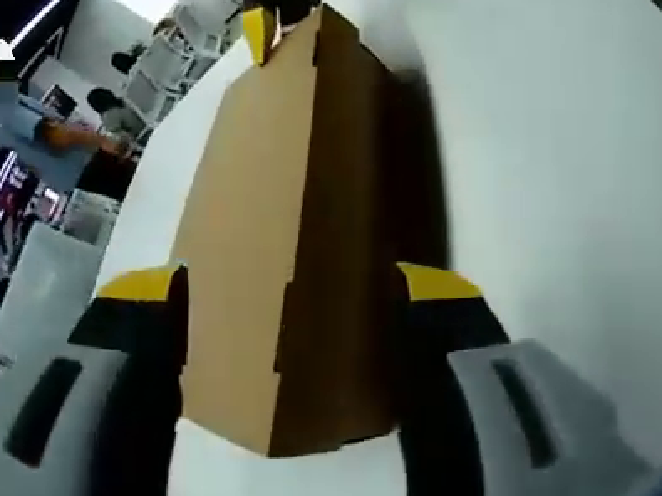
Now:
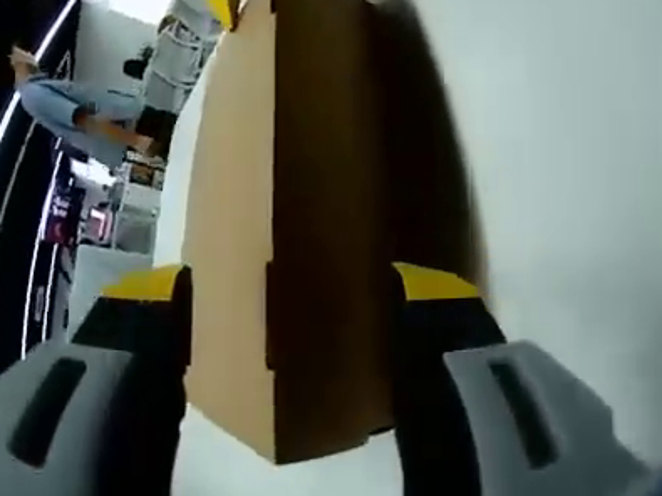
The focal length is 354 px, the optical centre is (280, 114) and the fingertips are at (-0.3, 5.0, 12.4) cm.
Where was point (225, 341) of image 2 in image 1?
[229, 343]
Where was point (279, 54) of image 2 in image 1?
[316, 105]
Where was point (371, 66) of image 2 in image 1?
[380, 126]
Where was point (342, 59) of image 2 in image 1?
[360, 117]
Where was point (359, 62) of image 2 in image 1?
[372, 121]
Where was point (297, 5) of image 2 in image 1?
[334, 63]
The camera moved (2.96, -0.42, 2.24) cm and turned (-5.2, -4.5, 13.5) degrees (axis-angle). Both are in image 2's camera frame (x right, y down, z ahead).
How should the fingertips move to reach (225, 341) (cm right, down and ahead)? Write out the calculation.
In image 1: (229, 343)
Lens distortion: too large to triangulate
Depth by eye ~ 13.9 cm
Right of the camera ~ -2.6 cm
Down from the camera ~ 10.6 cm
From the fingertips = (right, down, depth) - fingertips = (-2.6, 10.6, 13.9) - (-0.3, 5.0, 12.4) = (-2.3, 5.6, 1.5) cm
Between the fingers? no
